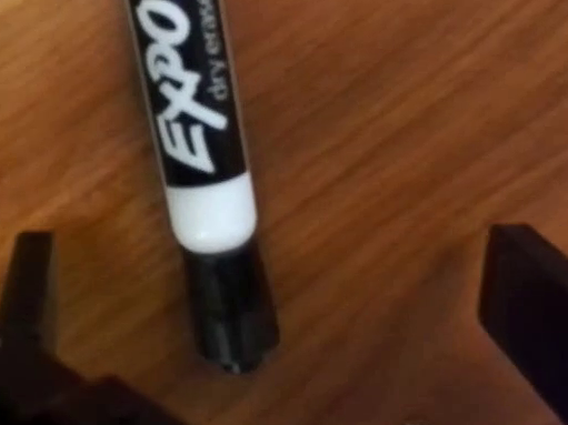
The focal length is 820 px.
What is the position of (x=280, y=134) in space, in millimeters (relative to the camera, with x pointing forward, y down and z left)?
(163, -15, 1)

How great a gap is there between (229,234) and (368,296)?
0.120 ft

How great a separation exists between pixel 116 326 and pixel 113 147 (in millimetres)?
39

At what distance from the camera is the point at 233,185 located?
0.154 m

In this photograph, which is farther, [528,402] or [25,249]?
[528,402]

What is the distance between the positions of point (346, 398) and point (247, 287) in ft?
0.128

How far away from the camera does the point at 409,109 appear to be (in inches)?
6.53

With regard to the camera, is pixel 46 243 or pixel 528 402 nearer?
pixel 46 243

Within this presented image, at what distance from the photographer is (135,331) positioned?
170mm

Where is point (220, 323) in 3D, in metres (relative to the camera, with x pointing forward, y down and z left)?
(0.163, 0.022, 0.013)

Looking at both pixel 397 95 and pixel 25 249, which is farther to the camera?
pixel 397 95

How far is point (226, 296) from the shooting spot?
0.161 metres

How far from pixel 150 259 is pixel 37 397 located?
6.8 cm

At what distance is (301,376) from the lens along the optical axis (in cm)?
18.0

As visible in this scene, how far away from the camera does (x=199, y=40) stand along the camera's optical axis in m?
0.142

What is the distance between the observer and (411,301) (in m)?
0.179

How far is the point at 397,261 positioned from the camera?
0.175 m

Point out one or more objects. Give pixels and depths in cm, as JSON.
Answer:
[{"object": "black marker", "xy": [188, 64], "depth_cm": 14.3}]
